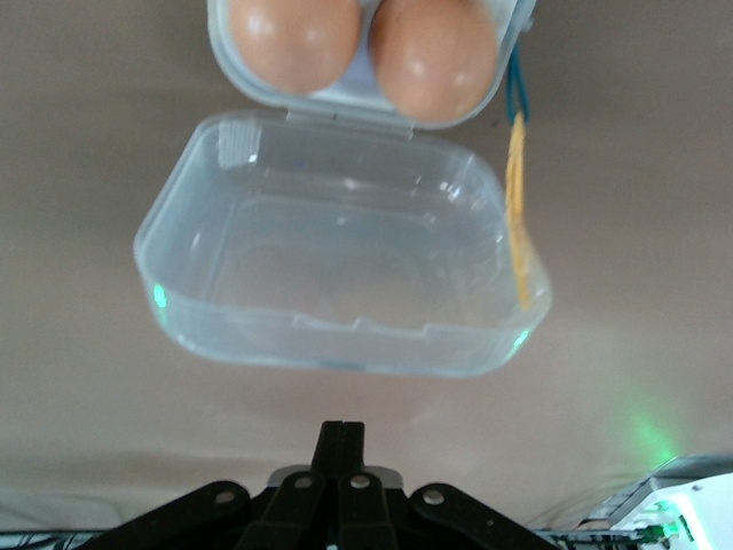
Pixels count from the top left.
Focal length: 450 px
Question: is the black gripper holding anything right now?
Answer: no, its fingers look closed with nothing held between them.

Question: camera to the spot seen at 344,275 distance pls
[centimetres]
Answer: 26.9 centimetres

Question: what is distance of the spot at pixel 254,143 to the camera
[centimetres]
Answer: 20.7 centimetres

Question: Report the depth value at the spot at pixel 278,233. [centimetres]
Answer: 24.4 centimetres

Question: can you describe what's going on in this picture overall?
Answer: an open, see-through plastic container sits on a plain brownish-grey surface, with two brown eggs in the part at the top of the view. a black gripper reaches in from the bottom edge, and a thin blue and yellow band or cord hangs by the container's right side. there's a green glow at the lower right, near some white equipment and wires.

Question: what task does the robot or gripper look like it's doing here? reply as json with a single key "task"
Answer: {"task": "handling an open plastic container, possibly to close it or move what's inside"}

